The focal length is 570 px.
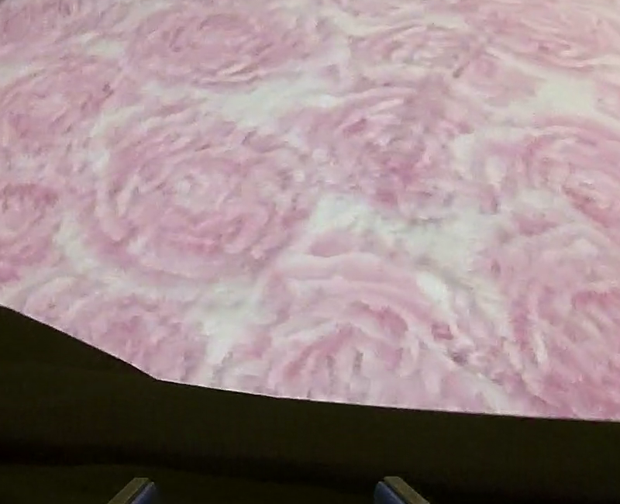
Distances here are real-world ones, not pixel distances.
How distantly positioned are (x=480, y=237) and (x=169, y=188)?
0.621 ft

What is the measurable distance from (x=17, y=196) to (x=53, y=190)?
0.027m

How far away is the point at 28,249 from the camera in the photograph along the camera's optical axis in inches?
12.98

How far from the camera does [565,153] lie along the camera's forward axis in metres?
0.357

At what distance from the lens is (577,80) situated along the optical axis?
403mm

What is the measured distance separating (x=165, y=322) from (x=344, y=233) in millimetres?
112

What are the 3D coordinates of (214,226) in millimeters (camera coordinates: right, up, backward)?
(-56, 16, -337)

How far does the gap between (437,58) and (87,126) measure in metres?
0.264

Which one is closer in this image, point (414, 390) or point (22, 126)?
point (414, 390)

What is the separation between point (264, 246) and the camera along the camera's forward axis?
32.7 cm

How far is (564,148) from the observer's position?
35.9 centimetres

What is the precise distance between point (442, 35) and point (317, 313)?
27.2cm

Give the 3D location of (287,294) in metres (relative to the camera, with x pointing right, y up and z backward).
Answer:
(-0.012, -0.022, -0.307)

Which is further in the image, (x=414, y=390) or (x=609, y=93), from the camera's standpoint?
(x=609, y=93)

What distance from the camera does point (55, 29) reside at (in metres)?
0.463

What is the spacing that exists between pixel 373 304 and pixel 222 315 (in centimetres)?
8.0

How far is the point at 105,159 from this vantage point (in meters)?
0.372

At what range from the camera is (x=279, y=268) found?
0.318m

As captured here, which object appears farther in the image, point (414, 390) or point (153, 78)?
point (153, 78)

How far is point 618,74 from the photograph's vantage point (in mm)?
409

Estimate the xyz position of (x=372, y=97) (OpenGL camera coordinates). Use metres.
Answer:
(0.045, 0.109, -0.396)
